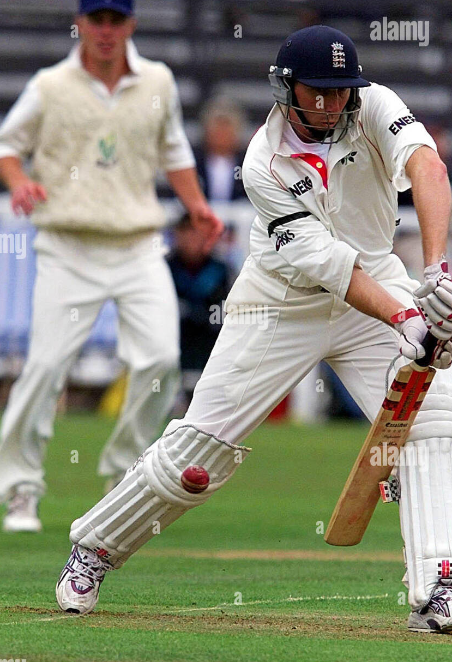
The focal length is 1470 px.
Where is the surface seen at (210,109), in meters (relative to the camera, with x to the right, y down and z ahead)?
(-0.15, -2.21, 14.67)

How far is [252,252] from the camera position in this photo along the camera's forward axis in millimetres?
5365

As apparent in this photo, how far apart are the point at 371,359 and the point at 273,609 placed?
97 centimetres

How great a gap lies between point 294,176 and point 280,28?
1238cm

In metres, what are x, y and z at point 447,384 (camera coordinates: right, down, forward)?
(0.76, 0.18, 5.03)

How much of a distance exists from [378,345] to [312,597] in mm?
1050

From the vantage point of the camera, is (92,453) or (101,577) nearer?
(101,577)

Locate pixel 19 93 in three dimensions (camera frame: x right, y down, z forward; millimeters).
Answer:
(-2303, -2653, 16476)

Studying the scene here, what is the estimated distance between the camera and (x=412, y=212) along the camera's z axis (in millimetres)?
13884

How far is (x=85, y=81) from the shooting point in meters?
7.95

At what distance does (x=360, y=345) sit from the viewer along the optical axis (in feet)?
17.1

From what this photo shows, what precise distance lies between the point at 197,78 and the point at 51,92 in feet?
28.9

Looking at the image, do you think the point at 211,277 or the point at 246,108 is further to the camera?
the point at 246,108

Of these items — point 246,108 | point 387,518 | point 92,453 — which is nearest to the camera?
point 387,518

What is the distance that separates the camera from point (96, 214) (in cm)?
779

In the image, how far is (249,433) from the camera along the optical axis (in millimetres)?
5259

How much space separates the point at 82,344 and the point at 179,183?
108cm

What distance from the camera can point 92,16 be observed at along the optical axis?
7.75m

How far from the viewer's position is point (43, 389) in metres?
7.62

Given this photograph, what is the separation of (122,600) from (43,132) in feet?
10.7

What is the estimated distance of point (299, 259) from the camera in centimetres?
494

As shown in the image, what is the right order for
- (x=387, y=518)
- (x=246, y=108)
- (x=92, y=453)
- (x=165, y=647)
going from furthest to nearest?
(x=246, y=108)
(x=92, y=453)
(x=387, y=518)
(x=165, y=647)

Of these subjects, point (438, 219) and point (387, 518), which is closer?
point (438, 219)
